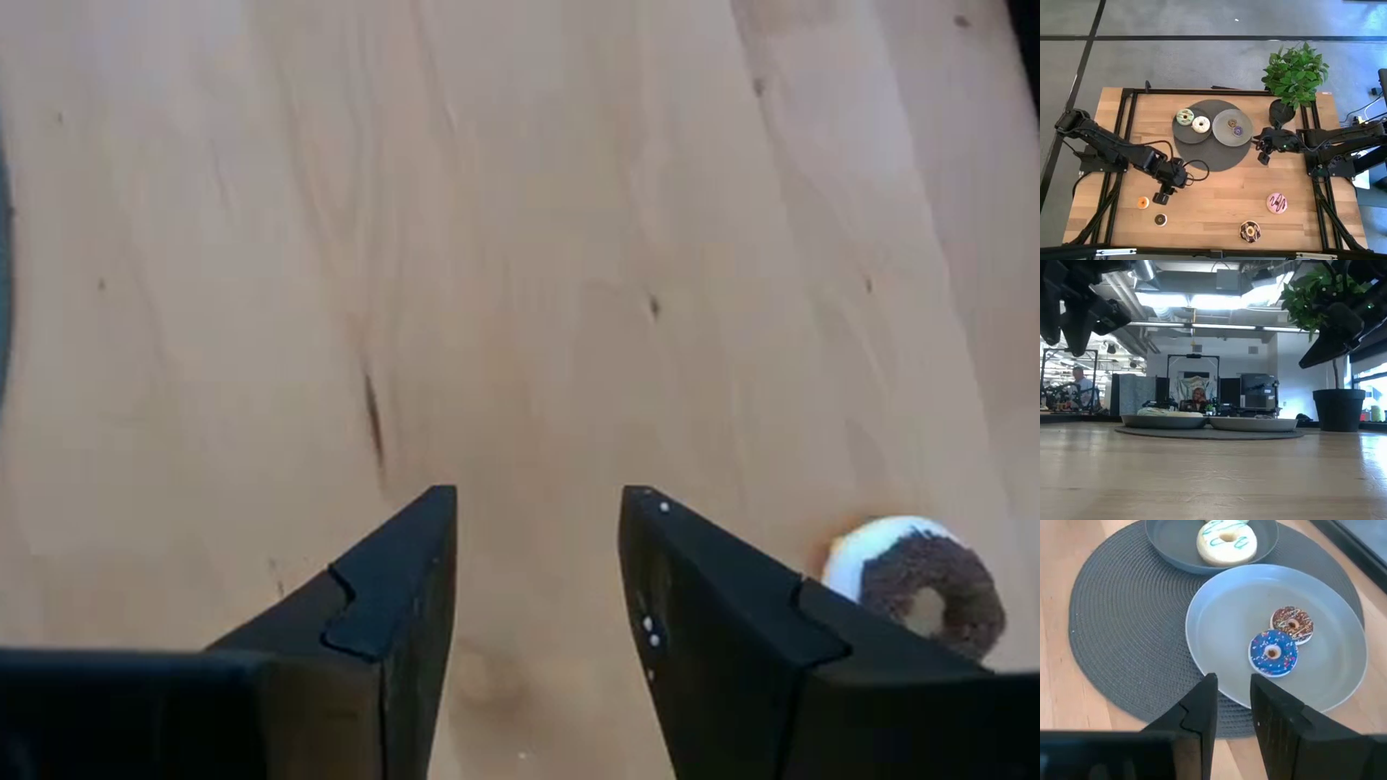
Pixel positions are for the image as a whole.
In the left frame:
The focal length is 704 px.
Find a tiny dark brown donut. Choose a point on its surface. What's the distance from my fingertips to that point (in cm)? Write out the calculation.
Where the fingertips would meet: pixel (528, 520), depth ≈ 11.0 cm
Tiny dark brown donut: pixel (913, 586), depth ≈ 19.7 cm
Ahead = object depth − fingertip depth = 19.7 − 11.0 = 8.7 cm
Right of the fingertips ≈ 11.7 cm
Down from the fingertips ≈ 3.4 cm
Straight-line distance = √(ahead² + right² + down²) = √(8.7² + 11.7² + 3.4²) = 15.0 cm
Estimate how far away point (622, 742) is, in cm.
20.2
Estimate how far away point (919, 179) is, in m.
0.223
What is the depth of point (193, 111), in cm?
19.2
